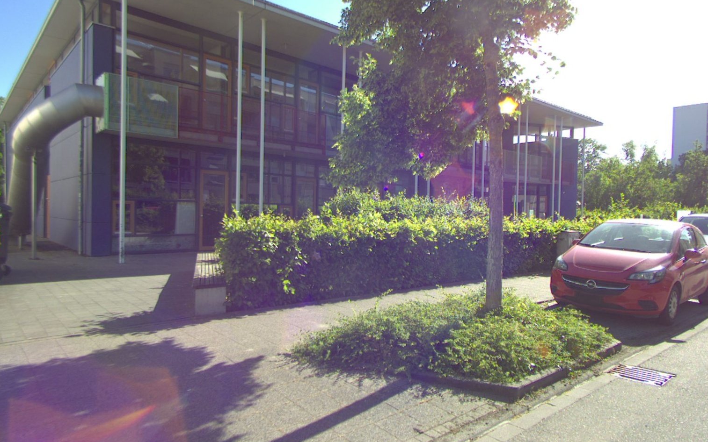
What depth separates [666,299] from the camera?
258 inches

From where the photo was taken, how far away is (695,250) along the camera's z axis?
716cm

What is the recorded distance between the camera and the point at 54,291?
7.33 m

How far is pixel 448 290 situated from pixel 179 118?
8721 millimetres

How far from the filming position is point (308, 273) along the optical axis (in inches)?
281

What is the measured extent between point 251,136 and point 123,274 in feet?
20.0

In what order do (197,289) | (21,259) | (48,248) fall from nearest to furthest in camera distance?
(197,289) < (21,259) < (48,248)

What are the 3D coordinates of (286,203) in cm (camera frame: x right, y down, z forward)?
(-246, -61, 1681)

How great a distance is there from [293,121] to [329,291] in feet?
28.5

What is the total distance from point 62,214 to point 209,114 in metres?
6.72

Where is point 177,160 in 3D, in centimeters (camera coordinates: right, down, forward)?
(-557, -185, 1451)

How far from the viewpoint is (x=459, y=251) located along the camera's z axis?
993cm

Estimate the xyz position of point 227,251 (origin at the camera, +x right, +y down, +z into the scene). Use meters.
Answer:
(-1.76, 0.41, 6.41)

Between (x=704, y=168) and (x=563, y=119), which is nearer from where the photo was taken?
(x=563, y=119)

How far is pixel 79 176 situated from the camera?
12.5 meters

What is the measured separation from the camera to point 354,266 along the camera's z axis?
7777 mm

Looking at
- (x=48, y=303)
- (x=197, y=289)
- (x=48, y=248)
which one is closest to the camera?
(x=197, y=289)

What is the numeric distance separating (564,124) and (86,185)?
23.9 m

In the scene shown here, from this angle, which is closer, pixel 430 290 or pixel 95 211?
pixel 430 290

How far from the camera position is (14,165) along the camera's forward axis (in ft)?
38.9

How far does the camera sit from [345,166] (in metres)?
6.72

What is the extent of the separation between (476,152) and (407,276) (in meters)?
13.4
